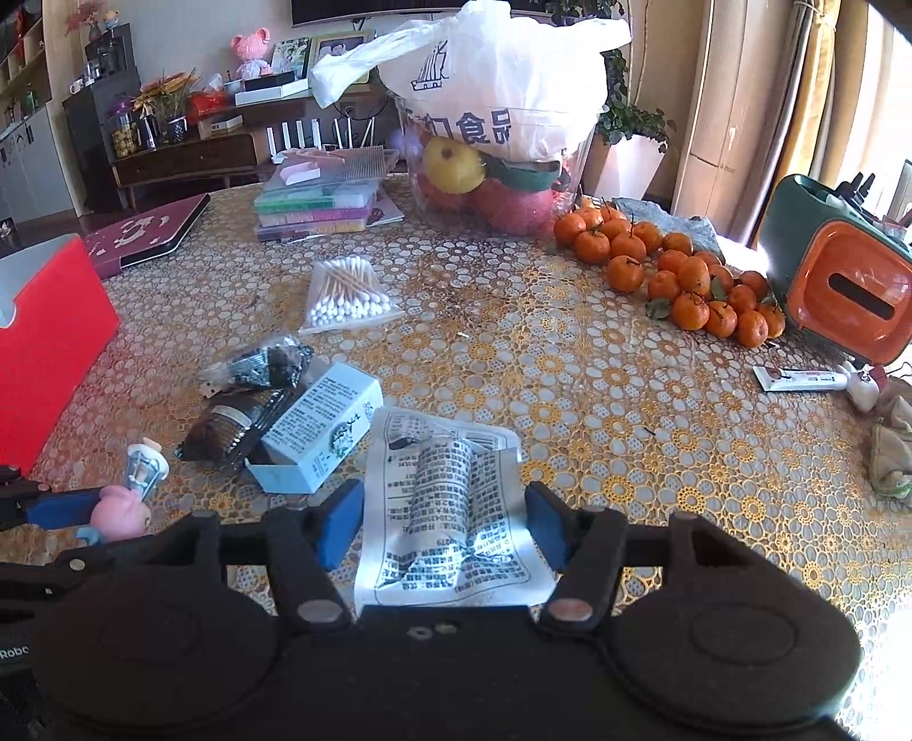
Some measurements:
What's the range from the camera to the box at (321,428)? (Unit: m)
0.218 m
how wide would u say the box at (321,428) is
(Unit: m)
0.041 m
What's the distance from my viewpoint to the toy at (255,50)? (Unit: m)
1.389 m
